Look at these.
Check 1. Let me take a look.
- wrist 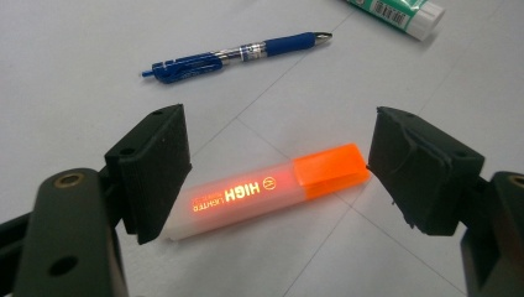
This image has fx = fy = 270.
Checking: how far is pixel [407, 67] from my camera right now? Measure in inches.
7.9
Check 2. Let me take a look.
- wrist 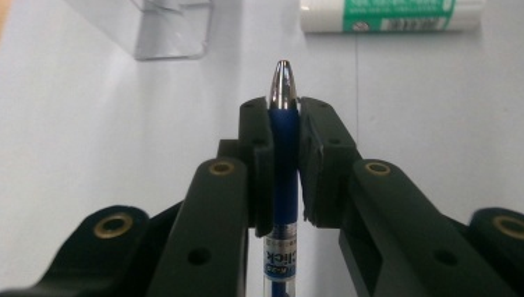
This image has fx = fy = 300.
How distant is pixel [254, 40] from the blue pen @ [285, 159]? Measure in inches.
5.1
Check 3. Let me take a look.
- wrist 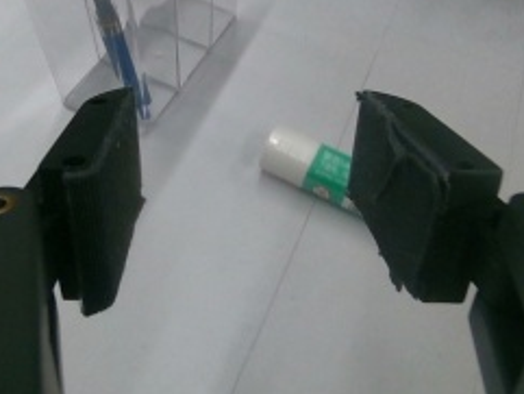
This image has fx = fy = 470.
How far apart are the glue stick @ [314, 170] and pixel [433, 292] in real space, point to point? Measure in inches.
5.7
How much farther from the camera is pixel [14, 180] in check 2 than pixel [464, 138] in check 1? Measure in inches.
2.0
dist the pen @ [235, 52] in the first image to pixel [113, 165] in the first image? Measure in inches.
5.9
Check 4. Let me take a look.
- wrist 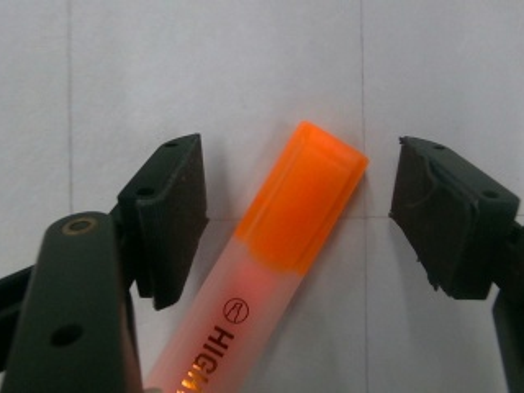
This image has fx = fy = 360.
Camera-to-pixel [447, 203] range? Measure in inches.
3.1
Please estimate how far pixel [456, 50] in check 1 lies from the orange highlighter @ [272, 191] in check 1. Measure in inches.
7.4
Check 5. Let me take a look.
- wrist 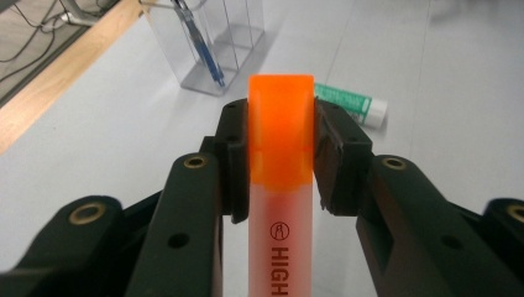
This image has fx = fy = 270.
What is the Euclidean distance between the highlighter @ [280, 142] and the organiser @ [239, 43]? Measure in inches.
9.0
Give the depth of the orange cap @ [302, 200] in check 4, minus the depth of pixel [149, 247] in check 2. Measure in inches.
1.4
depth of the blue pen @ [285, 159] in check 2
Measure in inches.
4.0
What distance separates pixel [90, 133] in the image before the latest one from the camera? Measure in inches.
4.4
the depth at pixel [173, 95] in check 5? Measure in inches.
12.0
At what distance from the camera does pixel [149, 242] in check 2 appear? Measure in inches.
2.5
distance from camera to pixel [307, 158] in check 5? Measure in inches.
4.0
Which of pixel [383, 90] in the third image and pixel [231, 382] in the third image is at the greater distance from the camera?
pixel [383, 90] in the third image
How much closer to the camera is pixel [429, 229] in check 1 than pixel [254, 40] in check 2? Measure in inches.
4.9
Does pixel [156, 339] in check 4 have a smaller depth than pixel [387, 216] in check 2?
No
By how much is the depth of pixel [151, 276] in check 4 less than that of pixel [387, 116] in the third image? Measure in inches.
1.0
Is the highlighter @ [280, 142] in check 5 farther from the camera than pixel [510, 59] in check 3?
No
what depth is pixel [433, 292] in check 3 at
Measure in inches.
3.7
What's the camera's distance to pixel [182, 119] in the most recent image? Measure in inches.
11.2
